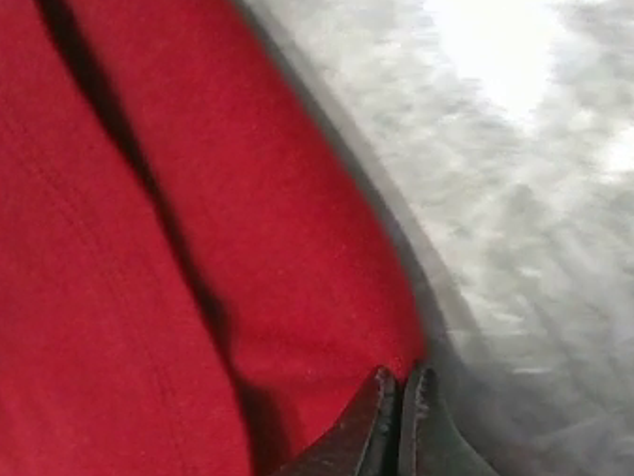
the spot at (46, 194) depth ... 184 millimeters.
the spot at (371, 209) camera depth ... 144 millimeters.
camera distance difference the spot at (117, 0) vs the spot at (587, 207) ... 34 millimeters.
the spot at (68, 2) camera distance ... 166 millimeters.
